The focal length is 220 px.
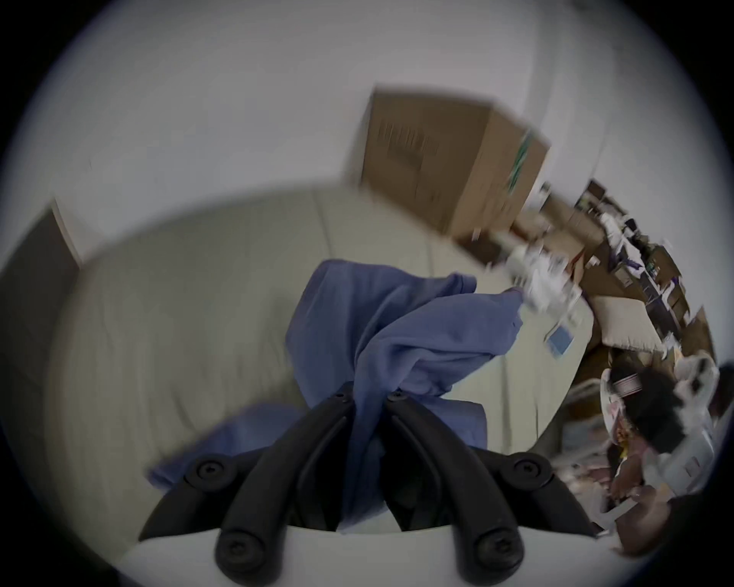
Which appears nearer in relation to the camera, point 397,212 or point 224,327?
point 224,327

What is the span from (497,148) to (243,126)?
0.878 meters

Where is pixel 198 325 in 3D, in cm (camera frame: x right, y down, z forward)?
(-30.2, 5.6, 31.3)

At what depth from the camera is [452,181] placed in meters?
0.562

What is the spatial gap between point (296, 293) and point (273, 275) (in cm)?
7.0

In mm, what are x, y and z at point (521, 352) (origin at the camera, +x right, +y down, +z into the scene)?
(340, 128, 391)

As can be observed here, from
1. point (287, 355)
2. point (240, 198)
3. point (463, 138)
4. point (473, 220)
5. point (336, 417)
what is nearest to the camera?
point (336, 417)

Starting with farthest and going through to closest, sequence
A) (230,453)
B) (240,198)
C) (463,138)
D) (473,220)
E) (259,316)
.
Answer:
(473,220) > (240,198) > (463,138) > (259,316) > (230,453)

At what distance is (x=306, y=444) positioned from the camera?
0.061 meters

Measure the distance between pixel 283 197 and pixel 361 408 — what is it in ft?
2.347

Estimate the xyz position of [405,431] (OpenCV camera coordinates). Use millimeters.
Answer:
(14, 51, 70)

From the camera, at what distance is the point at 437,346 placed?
0.379ft

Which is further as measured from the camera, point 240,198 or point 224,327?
point 240,198

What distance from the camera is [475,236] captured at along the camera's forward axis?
0.665 metres

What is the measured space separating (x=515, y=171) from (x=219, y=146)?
110.0cm

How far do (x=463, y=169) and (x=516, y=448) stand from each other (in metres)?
0.680

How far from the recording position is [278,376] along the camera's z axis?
29.2cm

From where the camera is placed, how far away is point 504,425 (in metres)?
0.288

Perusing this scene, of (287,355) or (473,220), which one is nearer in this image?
(287,355)

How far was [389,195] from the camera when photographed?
0.821 m

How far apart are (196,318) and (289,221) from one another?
1.154 feet

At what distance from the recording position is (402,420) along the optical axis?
7.5cm

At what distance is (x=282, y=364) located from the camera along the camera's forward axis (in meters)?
0.306
